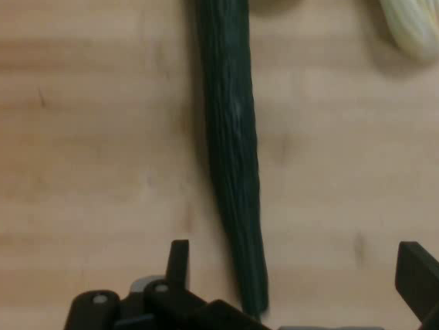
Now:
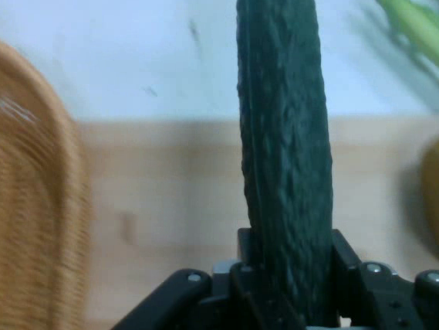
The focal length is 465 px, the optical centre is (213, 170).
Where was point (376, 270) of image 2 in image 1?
on the gripper
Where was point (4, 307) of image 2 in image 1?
out of view
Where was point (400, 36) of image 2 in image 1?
out of view
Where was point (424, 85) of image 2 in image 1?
out of view
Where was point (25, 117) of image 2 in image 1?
out of view
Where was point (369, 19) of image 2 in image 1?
out of view
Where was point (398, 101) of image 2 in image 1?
out of view
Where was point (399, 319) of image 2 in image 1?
on the gripper
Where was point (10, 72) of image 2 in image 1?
out of view
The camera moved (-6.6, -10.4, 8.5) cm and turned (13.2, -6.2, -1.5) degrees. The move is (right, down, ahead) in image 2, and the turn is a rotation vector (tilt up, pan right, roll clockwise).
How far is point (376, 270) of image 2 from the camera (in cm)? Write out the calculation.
Same point in image 1: it moves with the camera, so can't triangulate
Estimated depth: about 13.3 cm
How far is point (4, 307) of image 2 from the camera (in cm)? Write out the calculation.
Same point in image 1: out of view, so can't triangulate
Estimated depth: about 30.0 cm
